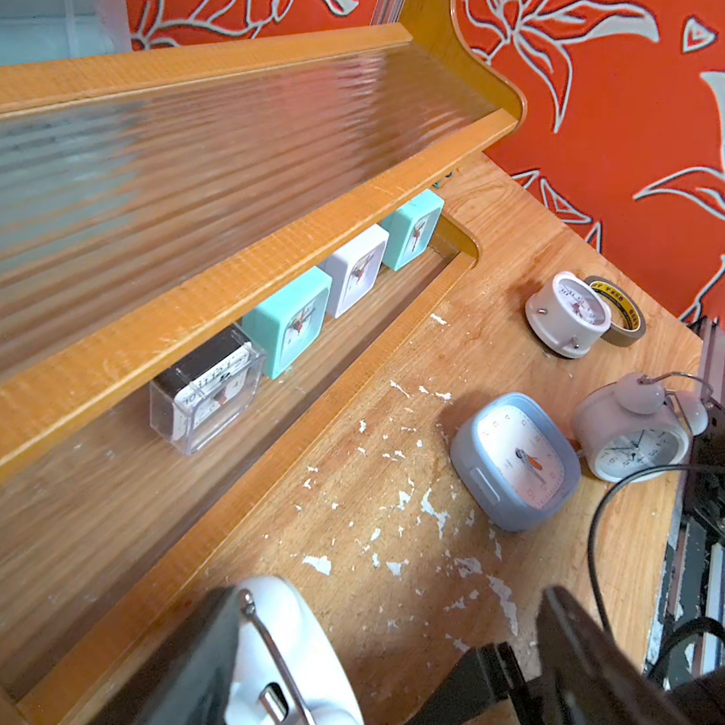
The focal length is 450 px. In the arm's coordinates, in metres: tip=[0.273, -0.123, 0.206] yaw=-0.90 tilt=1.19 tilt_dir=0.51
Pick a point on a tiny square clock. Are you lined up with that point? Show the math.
Tiny square clock: pixel (285, 324)
Where the gripper would land if lowered vertically: (247, 689)
Offset right in the image ≈ -0.021 m, after correcting for the viewing angle (in raw pixels, the point is right of the landing spot)
Offset up in the image ≈ 0.172 m
Image right, in the arm's axes = (cos(yaw), sin(yaw)) = (cos(-0.90), sin(-0.90)) = (0.622, -0.783)
Image up, in the arm's axes = (-sin(yaw), cos(yaw)) = (0.783, 0.622)
Move = offset right * image right + offset up * image up = -0.021 * (0.622, -0.783) + 0.172 * (0.783, 0.622) = (0.122, 0.123) m
Goal = tip + move = (0.273, -0.123) + (0.122, 0.123) = (0.395, 0.000) m
Distance to move = sqrt(0.122^2 + 0.123^2) = 0.173 m
Lined up (within 0.02 m)? 0.173 >= 0.02, so no
